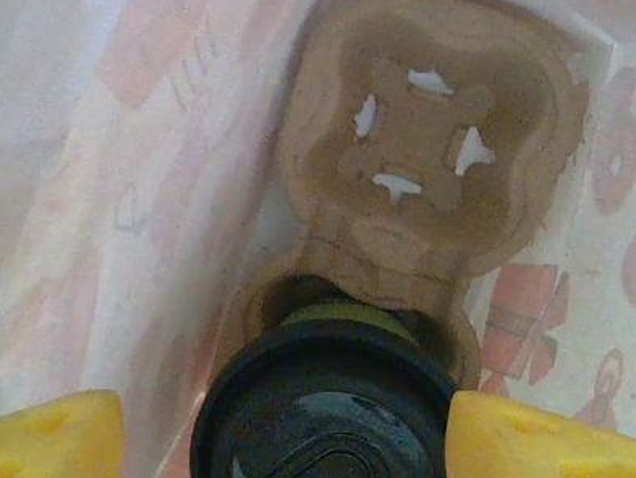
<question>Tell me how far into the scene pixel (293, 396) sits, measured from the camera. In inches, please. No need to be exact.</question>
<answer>Roughly 7 inches from the viewpoint.</answer>
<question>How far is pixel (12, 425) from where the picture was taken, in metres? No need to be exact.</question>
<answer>It's roughly 0.08 metres from the lens.</answer>
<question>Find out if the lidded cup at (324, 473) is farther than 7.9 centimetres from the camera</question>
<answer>Yes</answer>
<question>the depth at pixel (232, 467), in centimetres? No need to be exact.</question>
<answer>Somewhere near 19 centimetres.</answer>
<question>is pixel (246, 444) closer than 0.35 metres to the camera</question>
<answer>Yes</answer>
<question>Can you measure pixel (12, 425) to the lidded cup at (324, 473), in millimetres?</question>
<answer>129 millimetres or so.</answer>
